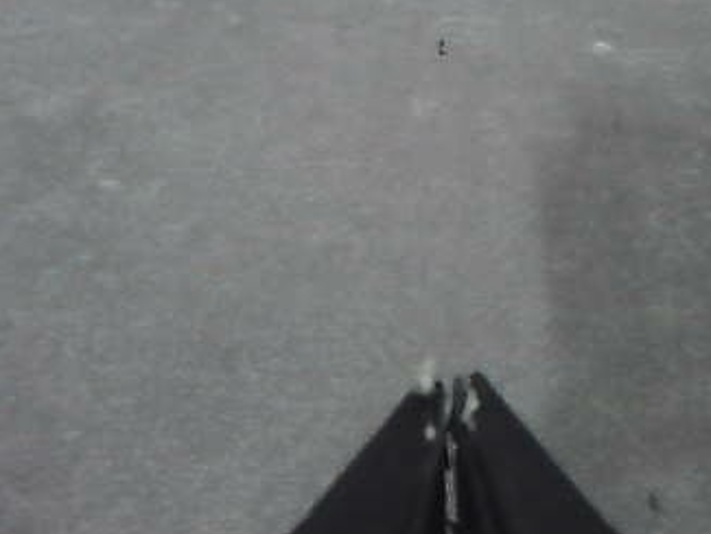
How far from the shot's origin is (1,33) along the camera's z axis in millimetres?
461

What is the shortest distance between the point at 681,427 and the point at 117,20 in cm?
32.7

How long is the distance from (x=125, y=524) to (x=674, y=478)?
137 millimetres

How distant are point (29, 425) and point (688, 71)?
30.7cm

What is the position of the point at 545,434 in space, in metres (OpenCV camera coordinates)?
(0.051, 0.045, 0.269)

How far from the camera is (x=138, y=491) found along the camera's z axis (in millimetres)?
260

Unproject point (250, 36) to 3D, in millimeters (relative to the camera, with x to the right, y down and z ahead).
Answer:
(-49, -107, 459)

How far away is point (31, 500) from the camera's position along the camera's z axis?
0.847 ft

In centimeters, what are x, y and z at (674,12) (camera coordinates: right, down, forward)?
(16.0, -12.8, 47.8)

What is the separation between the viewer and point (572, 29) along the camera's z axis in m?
0.47

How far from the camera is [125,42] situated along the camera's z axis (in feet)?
1.49

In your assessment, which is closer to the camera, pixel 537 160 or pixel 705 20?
pixel 537 160

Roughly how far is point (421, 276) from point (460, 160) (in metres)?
0.07

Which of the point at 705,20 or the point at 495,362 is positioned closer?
the point at 495,362

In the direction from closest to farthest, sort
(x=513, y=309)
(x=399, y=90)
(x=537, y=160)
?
(x=513, y=309) < (x=537, y=160) < (x=399, y=90)

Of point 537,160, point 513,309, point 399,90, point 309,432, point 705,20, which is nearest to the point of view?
point 309,432

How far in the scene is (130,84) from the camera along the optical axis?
42.3 centimetres

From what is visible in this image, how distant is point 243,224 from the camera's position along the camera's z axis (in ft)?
1.13

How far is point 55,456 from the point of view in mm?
269

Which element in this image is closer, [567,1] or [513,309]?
[513,309]

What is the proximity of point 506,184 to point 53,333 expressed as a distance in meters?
0.16

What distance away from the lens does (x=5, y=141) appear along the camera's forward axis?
0.39m
